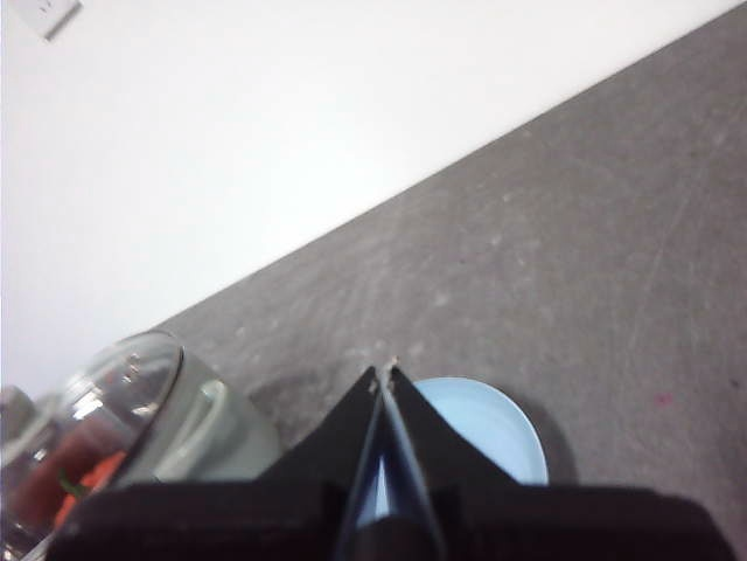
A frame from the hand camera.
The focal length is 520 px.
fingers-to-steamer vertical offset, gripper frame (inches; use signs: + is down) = +6
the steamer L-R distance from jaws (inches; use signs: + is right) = -4
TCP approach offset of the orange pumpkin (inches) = 9
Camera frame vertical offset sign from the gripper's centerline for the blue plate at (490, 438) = down
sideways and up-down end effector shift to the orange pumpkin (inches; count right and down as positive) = (-10, +9)
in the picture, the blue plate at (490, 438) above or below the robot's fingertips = below
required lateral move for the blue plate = right
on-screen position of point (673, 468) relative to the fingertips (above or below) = below
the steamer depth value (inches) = 14
